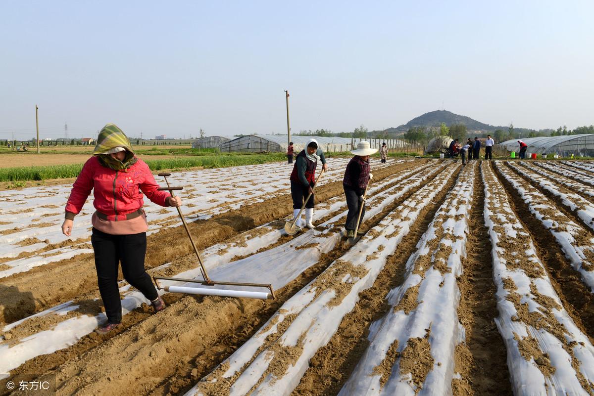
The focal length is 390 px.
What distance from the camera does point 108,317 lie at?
326 centimetres

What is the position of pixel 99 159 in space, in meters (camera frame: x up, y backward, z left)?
(0.30, -3.03, 1.54)

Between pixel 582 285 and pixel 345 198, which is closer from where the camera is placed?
pixel 582 285

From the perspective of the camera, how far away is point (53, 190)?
1067 centimetres

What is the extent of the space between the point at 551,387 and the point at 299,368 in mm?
1555

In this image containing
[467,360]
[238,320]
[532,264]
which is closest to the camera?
[467,360]

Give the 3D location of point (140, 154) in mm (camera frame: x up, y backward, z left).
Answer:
(4228, -37531, 15158)

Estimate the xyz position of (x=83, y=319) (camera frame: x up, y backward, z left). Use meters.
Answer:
(-1.04, -3.31, 1.82)

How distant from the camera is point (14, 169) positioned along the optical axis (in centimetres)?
1480

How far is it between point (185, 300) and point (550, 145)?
33.8 metres

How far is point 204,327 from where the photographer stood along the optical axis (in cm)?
329

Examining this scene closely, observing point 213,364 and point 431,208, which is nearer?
point 213,364

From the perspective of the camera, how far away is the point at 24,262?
4.68 m

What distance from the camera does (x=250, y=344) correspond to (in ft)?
9.51

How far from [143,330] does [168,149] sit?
50.4 meters

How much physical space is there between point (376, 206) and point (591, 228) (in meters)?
3.77

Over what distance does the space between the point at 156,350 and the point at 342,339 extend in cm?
145

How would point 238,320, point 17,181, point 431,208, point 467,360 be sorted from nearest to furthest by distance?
point 467,360
point 238,320
point 431,208
point 17,181

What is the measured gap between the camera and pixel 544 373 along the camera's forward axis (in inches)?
96.9

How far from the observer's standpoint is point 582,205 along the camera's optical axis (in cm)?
790

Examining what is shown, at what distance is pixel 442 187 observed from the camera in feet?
39.1

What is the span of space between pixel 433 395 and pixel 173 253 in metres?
4.06
